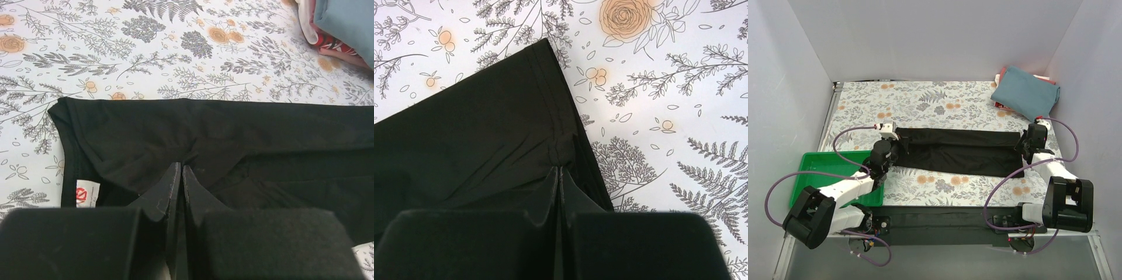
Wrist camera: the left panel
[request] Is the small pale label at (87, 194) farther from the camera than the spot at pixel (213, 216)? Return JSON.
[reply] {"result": true}
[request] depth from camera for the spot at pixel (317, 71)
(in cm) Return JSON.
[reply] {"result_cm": 47.8}
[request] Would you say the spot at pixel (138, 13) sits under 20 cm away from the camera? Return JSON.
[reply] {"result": false}
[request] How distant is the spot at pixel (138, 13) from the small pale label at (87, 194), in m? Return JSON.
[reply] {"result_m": 0.299}
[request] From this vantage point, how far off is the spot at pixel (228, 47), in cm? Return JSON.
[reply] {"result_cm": 40.9}
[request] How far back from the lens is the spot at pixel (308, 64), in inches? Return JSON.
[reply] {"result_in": 18.8}
